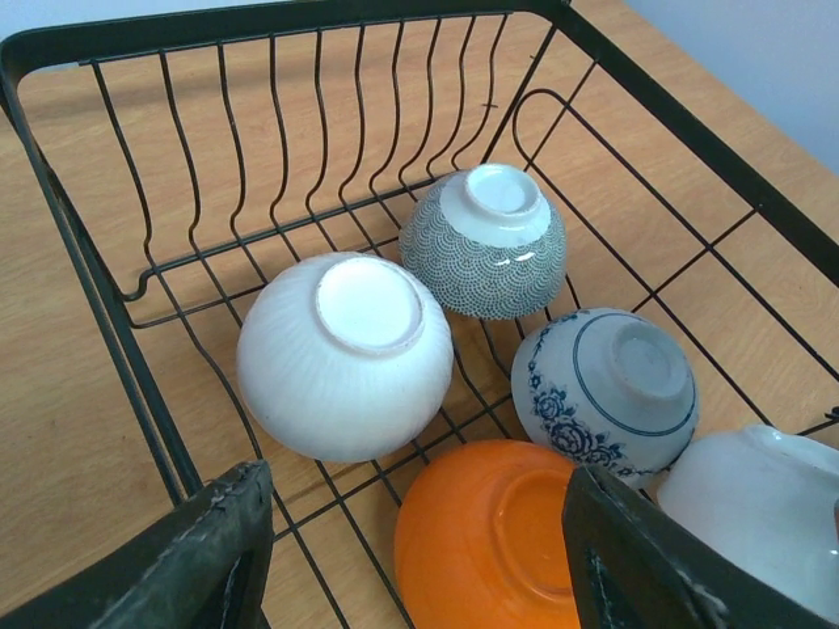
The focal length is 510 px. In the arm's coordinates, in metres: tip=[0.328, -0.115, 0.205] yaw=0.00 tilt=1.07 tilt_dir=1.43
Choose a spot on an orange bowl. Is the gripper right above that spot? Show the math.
Orange bowl: pixel (479, 553)
Where the gripper would land: (318, 596)
Gap right in the picture ~ 0.060 m
Gap up in the picture ~ 0.012 m
Picture right, in the arm's axes = (cos(yaw), sin(yaw)) = (cos(0.00), sin(0.00)) = (1.000, 0.000)
Picture up, in the arm's axes = (-sin(yaw), cos(yaw)) = (0.000, 1.000)
Move = gap right * picture right + gap up * picture up = 0.060 * (1.000, 0.000) + 0.012 * (0.000, 1.000) = (0.060, 0.012) m
Target = tip + move = (0.328, -0.115) + (0.060, 0.012) = (0.388, -0.103) m
Distance to move = sqrt(0.060**2 + 0.012**2) = 0.061 m
Lined up (within 0.02 m)? 0.061 >= 0.02, so no
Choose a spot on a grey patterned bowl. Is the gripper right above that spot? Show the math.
Grey patterned bowl: pixel (481, 241)
Where the gripper would land: (318, 596)
Gap right in the picture ~ 0.069 m
Gap up in the picture ~ 0.185 m
Picture right, in the arm's axes = (cos(yaw), sin(yaw)) = (cos(0.00), sin(0.00)) = (1.000, 0.000)
Picture up, in the arm's axes = (-sin(yaw), cos(yaw)) = (0.000, 1.000)
Move = gap right * picture right + gap up * picture up = 0.069 * (1.000, 0.000) + 0.185 * (0.000, 1.000) = (0.069, 0.185) m
Target = tip + move = (0.328, -0.115) + (0.069, 0.185) = (0.397, 0.070) m
Distance to move = sqrt(0.069**2 + 0.185**2) = 0.197 m
Lined up (within 0.02 m)? 0.197 >= 0.02, so no
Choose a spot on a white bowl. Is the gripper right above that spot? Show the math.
White bowl: pixel (345, 354)
Where the gripper would land: (318, 596)
Gap right in the picture ~ -0.007 m (measured in the arm's xy plane; from this camera angle, the point appears right of the landing spot)
Gap up in the picture ~ 0.089 m
Picture right, in the arm's axes = (cos(yaw), sin(yaw)) = (cos(0.00), sin(0.00)) = (1.000, 0.000)
Picture up, in the arm's axes = (-sin(yaw), cos(yaw)) = (0.000, 1.000)
Move = gap right * picture right + gap up * picture up = -0.007 * (1.000, 0.000) + 0.089 * (0.000, 1.000) = (-0.007, 0.089) m
Target = tip + move = (0.328, -0.115) + (-0.007, 0.089) = (0.321, -0.026) m
Distance to move = sqrt((-0.007)**2 + 0.089**2) = 0.089 m
Lined up (within 0.02 m)? 0.089 >= 0.02, so no
